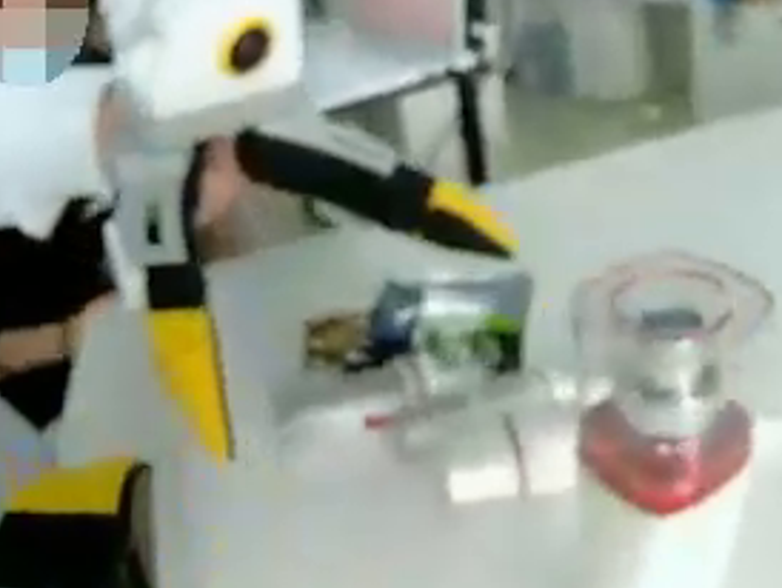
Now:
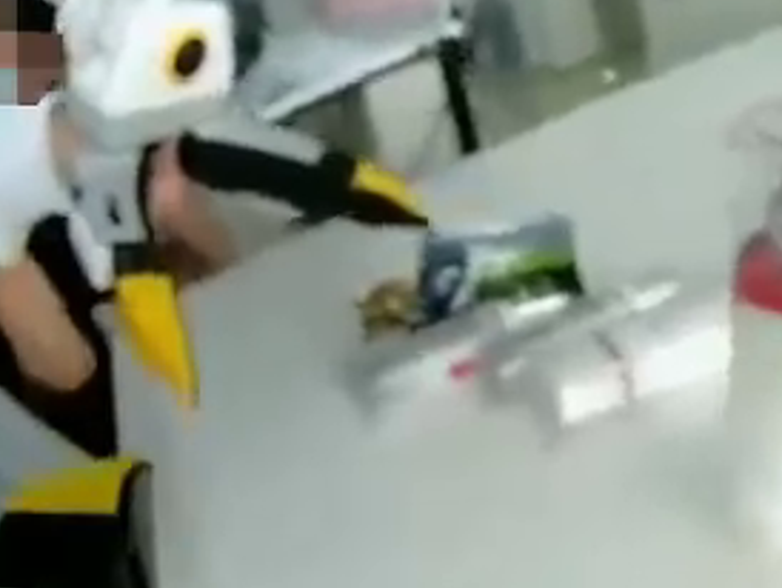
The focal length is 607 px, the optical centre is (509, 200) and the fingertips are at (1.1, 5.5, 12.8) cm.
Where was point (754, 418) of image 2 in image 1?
[601, 580]
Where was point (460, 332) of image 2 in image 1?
[385, 384]
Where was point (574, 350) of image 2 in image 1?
[480, 429]
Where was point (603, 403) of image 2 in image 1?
[498, 491]
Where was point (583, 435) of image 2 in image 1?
[477, 518]
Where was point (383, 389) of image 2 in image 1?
[299, 428]
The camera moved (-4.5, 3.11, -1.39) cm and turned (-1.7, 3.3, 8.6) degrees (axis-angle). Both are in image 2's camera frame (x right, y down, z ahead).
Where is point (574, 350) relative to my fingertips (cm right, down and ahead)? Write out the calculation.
Match in image 1: (480, 429)
Lens distortion: small
With the camera's turn undone = (480, 429) rotated by (1.7, -3.3, -8.6) degrees = (478, 414)
Parallax in x = 478 - 574 = -96 px
Pixels from centre = 478 - 509 = -31 px
Depth = (focal length * move right - pixels from centre * move ahead) / parallax = (607 * (-4.5) - (-31) * (-1.39)) / (-96) = (-2731.5 - 43.09) / (-96) = -2774.59 / (-96) = 28.9 cm
Right of the camera ≈ 3.1 cm
Down from the camera ≈ 7.4 cm
From the fingertips = (right, down, depth) - fingertips = (3.1, 7.4, 28.9) - (1.1, 5.5, 12.8) = (2.0, 1.9, 16.1) cm
Is that point where the fingertips would close? no
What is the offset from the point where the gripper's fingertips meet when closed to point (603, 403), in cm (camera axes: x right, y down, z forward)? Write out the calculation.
Match in image 1: (498, 491)
Lens distortion: noticeable, but triangulation still works here
With the camera's turn undone = (498, 491) rotated by (1.7, -3.3, -8.6) degrees = (505, 470)
Parallax in x = 505 - 603 = -98 px
Pixels from centre = 505 - 509 = -4 px
Depth = (focal length * move right - pixels from centre * move ahead) / parallax = (607 * (-4.5) - (-4) * (-1.39)) / (-98) = (-2731.5 - 5.56) / (-98) = -2737.06 / (-98) = 27.9 cm
Right of the camera ≈ 4.5 cm
Down from the camera ≈ 9.9 cm
From the fingertips = (right, down, depth) - fingertips = (4.5, 9.9, 27.9) - (1.1, 5.5, 12.8) = (3.4, 4.4, 15.1) cm
Is that point where the fingertips would close? no
